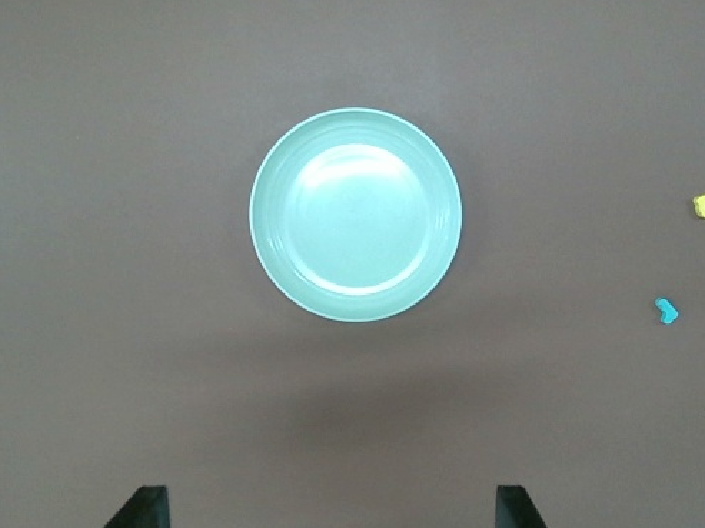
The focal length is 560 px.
**Question:** Let me know the depth of the green plate located at (356, 218). Give it in centimetres.
**Answer:** 53.3 cm.

**Question:** does the gripper's pointing line pass within 5 cm of the green plate located at (356, 218)
True or false?
**Answer:** False.

